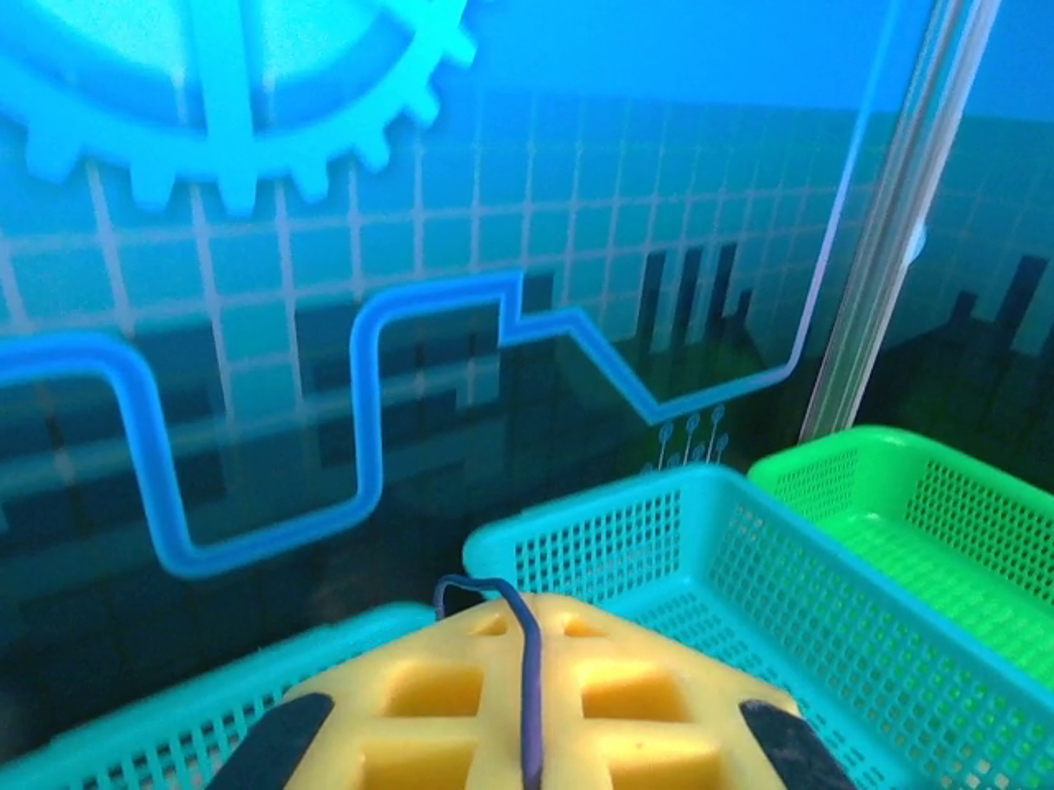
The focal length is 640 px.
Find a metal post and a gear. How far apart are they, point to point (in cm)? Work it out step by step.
Metal post: at (960, 23), depth ≈ 54.5 cm
Gear: at (71, 127), depth ≈ 25.2 cm
Offset in the image plane ≈ 59.2 cm
Depth offset = 54.5 − 25.2 = 29.3 cm
Total distance = √(offset in the image plane² + depth offset²) = √(59.2² + 29.3²) = 66.1 cm
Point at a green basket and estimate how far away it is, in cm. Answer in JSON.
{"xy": [952, 527], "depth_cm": 63.7}
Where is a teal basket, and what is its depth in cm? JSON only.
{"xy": [689, 552], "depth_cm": 57.5}
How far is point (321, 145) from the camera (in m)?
0.311
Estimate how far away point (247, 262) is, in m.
0.312
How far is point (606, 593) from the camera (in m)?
0.543
